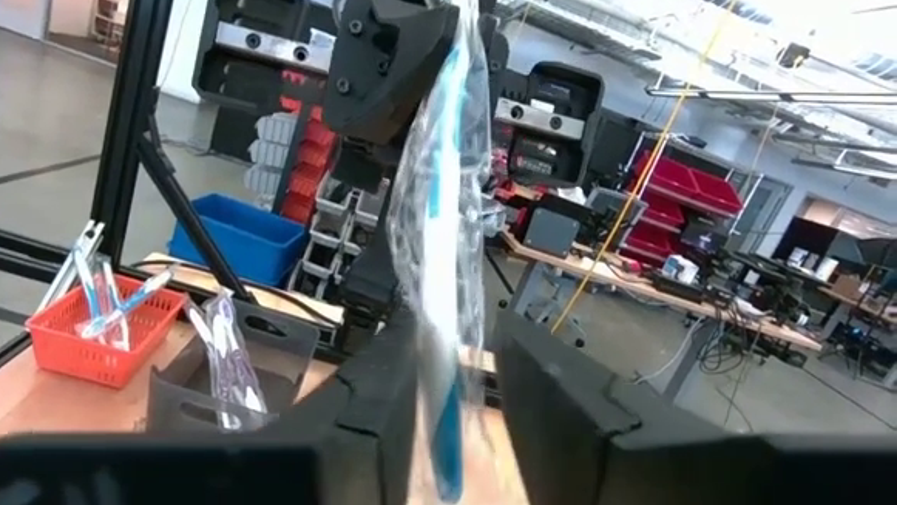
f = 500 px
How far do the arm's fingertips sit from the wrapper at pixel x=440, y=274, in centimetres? approx. 1.3 centimetres
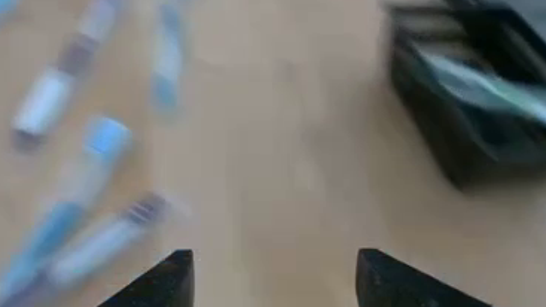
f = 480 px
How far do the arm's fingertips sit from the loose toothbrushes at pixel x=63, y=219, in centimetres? approx. 19.5 centimetres
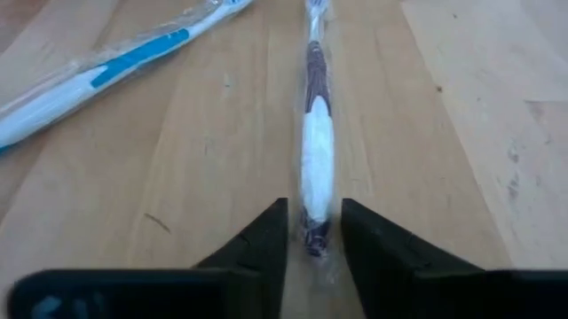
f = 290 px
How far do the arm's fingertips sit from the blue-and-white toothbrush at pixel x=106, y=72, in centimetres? approx. 11.9 centimetres
